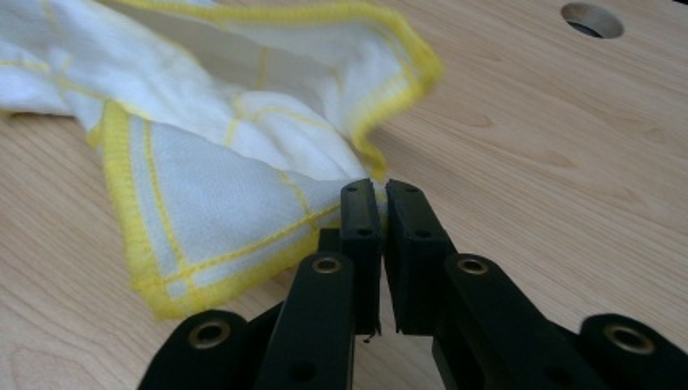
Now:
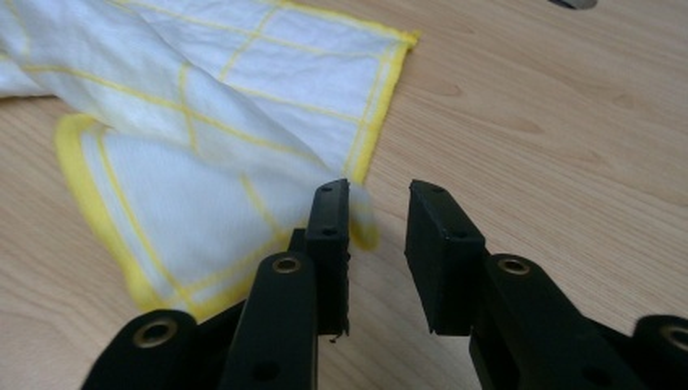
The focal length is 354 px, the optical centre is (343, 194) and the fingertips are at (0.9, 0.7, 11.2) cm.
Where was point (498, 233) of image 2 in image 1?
[534, 274]
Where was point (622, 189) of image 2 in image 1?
[658, 229]
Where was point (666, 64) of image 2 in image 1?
out of view
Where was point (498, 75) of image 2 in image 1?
[528, 106]
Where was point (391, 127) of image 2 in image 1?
[422, 159]
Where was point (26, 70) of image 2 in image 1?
[58, 85]
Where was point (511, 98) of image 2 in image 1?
[542, 130]
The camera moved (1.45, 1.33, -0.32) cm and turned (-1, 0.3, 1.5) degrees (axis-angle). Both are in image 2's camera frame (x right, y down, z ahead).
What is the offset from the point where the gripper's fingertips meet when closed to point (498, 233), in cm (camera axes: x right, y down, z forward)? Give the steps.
Match in image 1: (534, 274)
Lens distortion: small
With the camera's turn undone = (534, 274) rotated by (1, -0.3, -1.5) degrees = (533, 262)
Disparity in x = 533 - 498 = 35 px
Pixels from centre = 533 - 343 = 190 px
Depth = (focal length * move right - pixels from centre * move ahead) / disparity = (354 * 1.45 - 190 * (-0.32)) / 35 = (513.3 - (-60.8)) / 35 = 574.1 / 35 = 16.4 cm
Right of the camera = (x - centre x) * depth / focal length = (498 - 343) * 16.4 / 354 = 7.2 cm
Down from the camera = (y - centre y) * depth / focal length = (233 - 194) * 16.4 / 354 = 1.8 cm
Offset = (right, down, depth) - fingertips = (7.2, 1.8, 16.4) - (0.9, 0.7, 11.2) = (6.3, 1.1, 5.2) cm
Would closing now pinch that exact spot? no
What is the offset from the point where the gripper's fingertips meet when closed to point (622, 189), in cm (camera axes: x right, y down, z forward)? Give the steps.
Match in image 1: (658, 229)
Lens distortion: small
With the camera's turn undone = (658, 229) rotated by (1, -0.3, -1.5) degrees = (655, 214)
Disparity in x = 655 - 622 = 33 px
Pixels from centre = 655 - 343 = 312 px
Depth = (focal length * move right - pixels from centre * move ahead) / disparity = (354 * 1.45 - 312 * (-0.32)) / 33 = (513.3 - (-99.84)) / 33 = 613.14 / 33 = 18.6 cm
Right of the camera = (x - centre x) * depth / focal length = (622 - 343) * 18.6 / 354 = 14.7 cm
Down from the camera = (y - centre y) * depth / focal length = (189 - 194) * 18.6 / 354 = -0.3 cm
Offset = (right, down, depth) - fingertips = (14.7, -0.3, 18.6) - (0.9, 0.7, 11.2) = (13.8, -1.0, 7.4) cm
Would closing now pinch that exact spot? no
